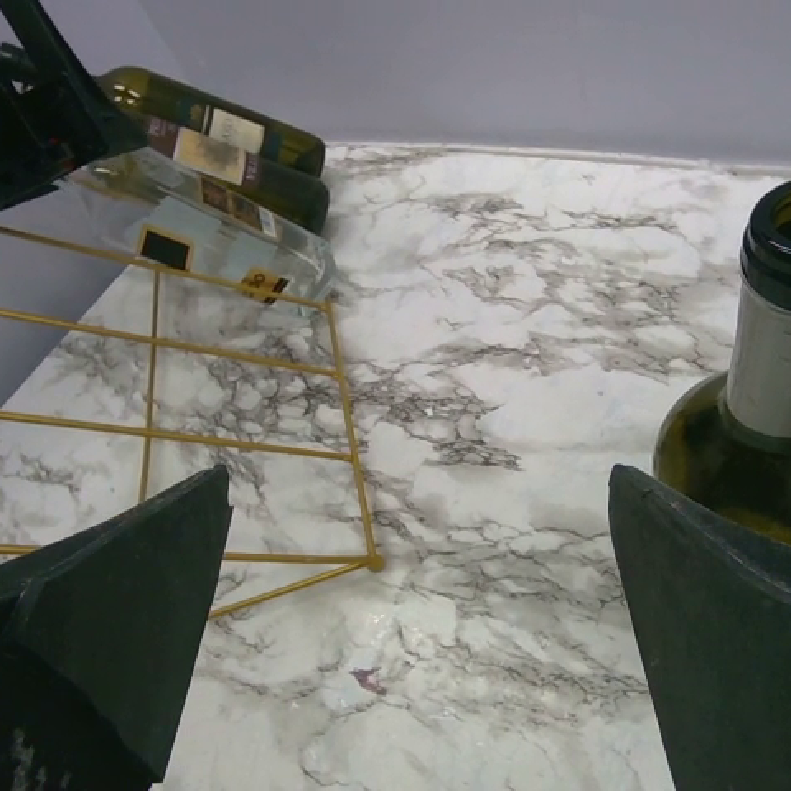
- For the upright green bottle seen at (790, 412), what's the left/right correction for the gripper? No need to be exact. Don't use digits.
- Right: four inches
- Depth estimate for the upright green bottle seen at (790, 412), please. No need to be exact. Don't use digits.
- Seven inches
